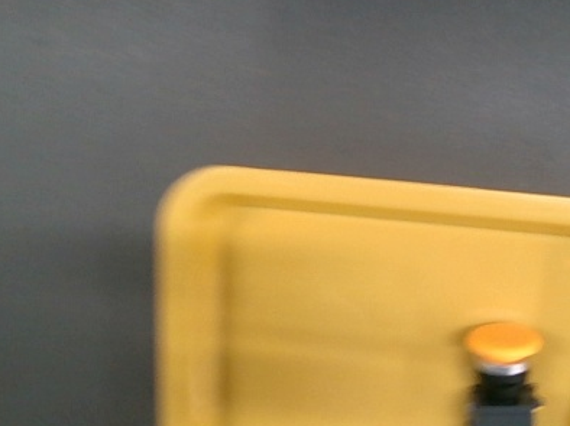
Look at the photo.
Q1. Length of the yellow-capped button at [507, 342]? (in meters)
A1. Looks like 0.04 meters.

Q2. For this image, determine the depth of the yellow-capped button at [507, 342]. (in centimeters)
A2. Its depth is about 31 centimeters.

